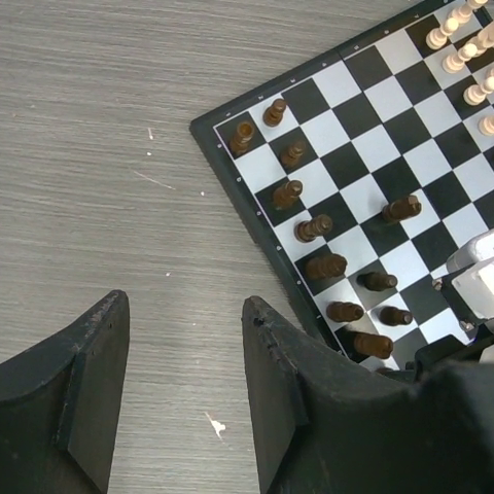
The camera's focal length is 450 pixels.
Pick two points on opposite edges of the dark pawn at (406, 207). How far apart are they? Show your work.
Physical size ≈ 3.1 cm
Edge pixels: (384, 216), (420, 203)
Apparent size = sqrt((420 - 384)^2 + (216 - 203)^2) = 38 px
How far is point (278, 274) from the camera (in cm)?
35.5
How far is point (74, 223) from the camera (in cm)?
36.3
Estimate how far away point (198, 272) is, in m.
0.36
